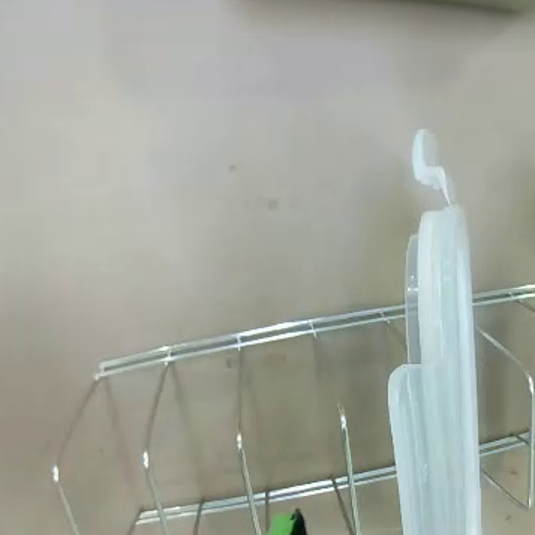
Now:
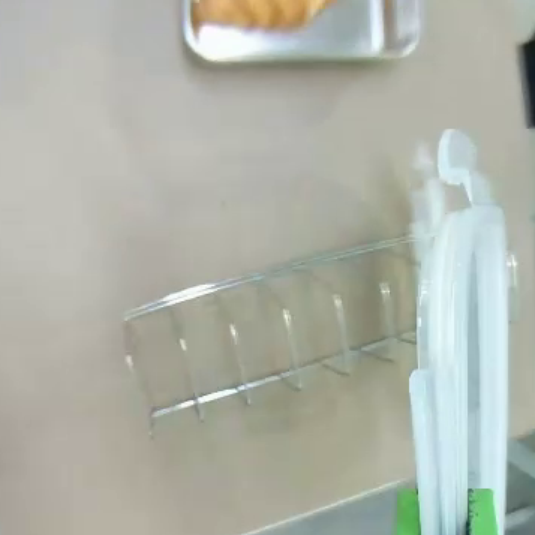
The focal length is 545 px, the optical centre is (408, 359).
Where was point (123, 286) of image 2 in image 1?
[96, 325]
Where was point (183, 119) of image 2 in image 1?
[210, 60]
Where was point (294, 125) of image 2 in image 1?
[394, 85]
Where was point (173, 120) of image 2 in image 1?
[193, 62]
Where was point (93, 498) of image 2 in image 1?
out of view
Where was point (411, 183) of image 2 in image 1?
out of view
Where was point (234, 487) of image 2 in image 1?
out of view
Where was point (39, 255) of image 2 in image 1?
out of view
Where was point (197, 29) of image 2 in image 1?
out of view
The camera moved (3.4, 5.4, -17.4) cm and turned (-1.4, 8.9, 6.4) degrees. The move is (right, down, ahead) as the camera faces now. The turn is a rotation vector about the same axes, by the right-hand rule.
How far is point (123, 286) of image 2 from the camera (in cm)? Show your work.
Same point in image 1: (96, 325)
Lens distortion: too large to triangulate
Depth ≈ 38.7 cm
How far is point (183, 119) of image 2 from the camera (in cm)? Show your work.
Same point in image 1: (210, 60)
Lens distortion: too large to triangulate
Depth ≈ 37.4 cm
